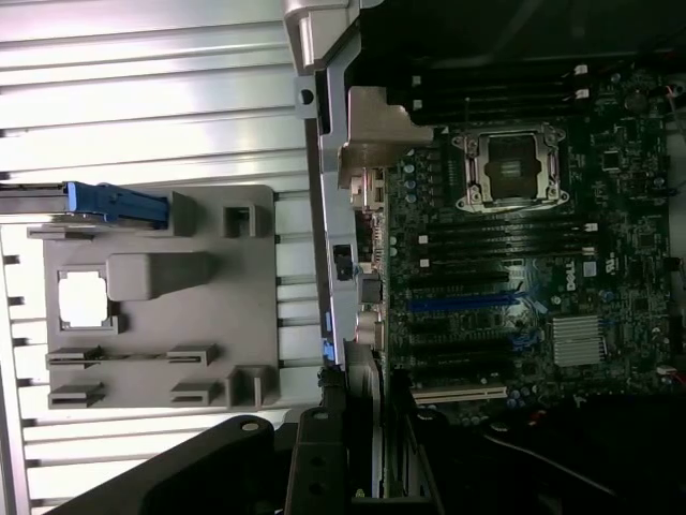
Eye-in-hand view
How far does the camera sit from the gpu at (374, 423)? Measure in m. Estimated at 0.13 m.
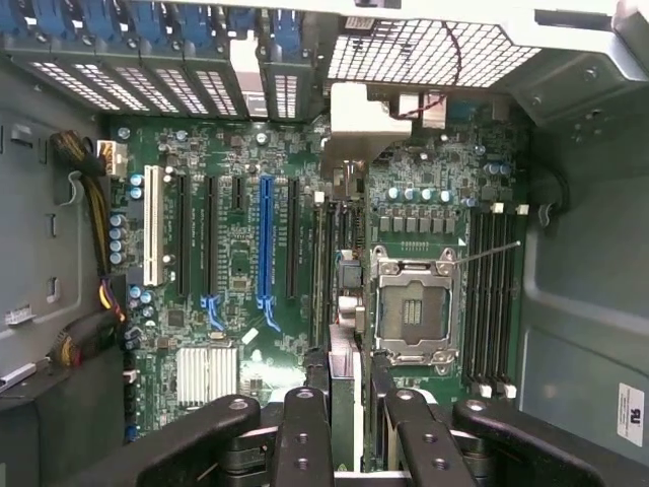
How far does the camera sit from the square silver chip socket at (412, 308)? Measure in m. Estimated at 0.31 m.
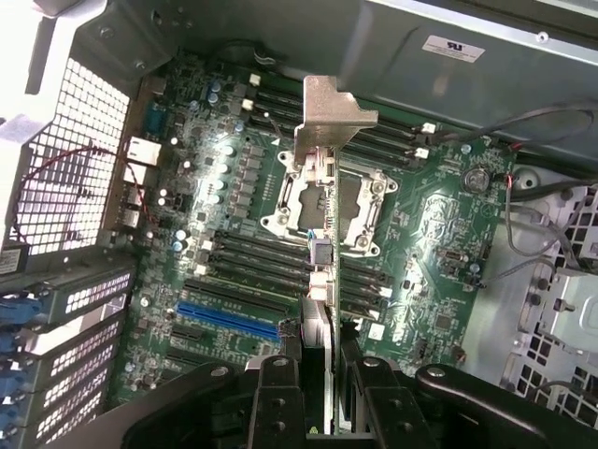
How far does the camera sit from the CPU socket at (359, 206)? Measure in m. Estimated at 0.30 m.
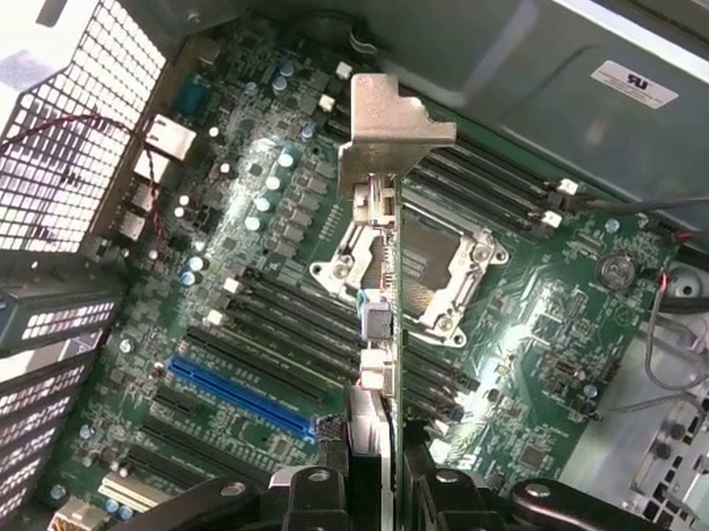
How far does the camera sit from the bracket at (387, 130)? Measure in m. Estimated at 0.12 m.
